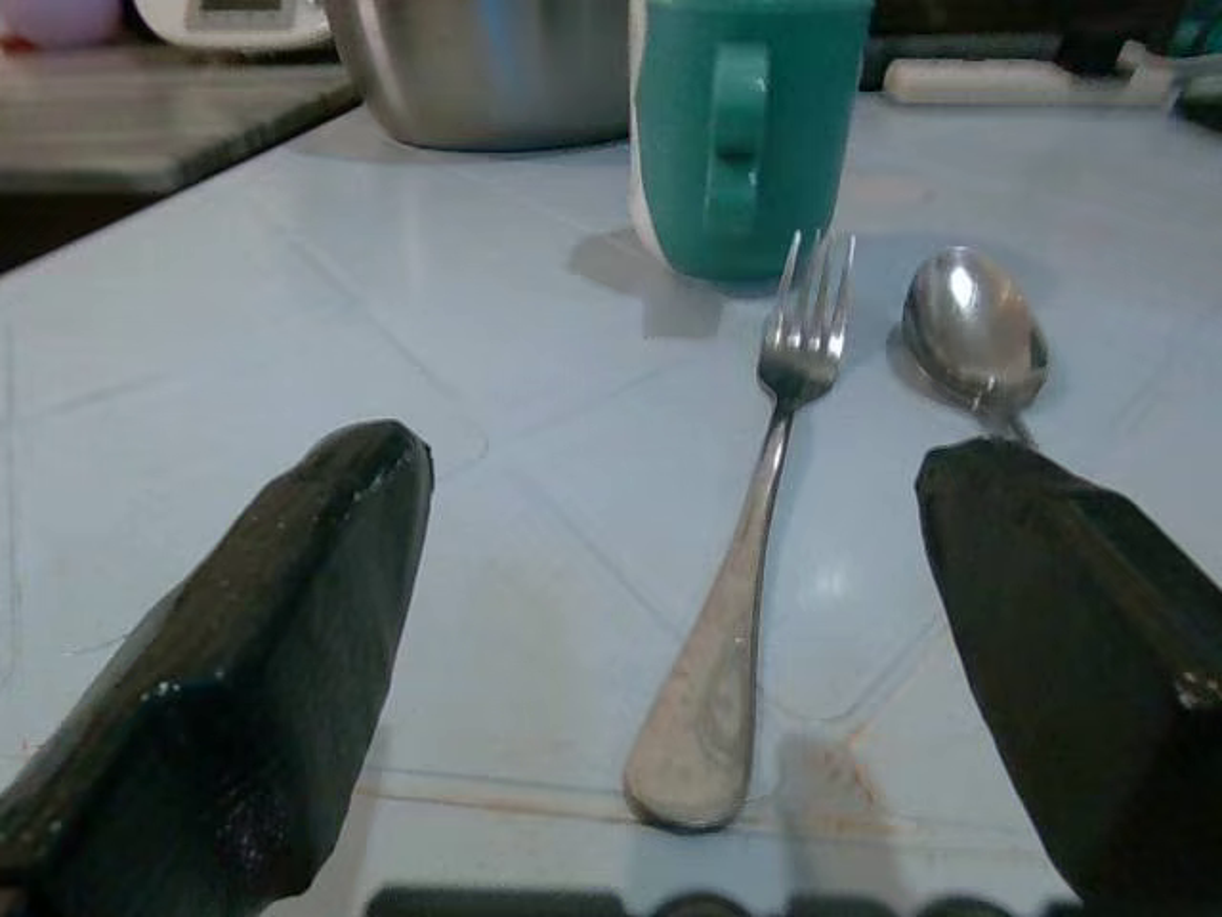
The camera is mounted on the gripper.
Question: the metal spoon at pixel 974,339, width
Answer: 2 in

Question: Which has more distance from the camera: the steel bowl or the fork?
Answer: the steel bowl

Question: how far is the metal spoon at pixel 974,339 from the fork at pixel 690,763 in real life
Answer: 6 in

Question: Let me know the depth of the metal spoon at pixel 974,339.
Answer: 9 in

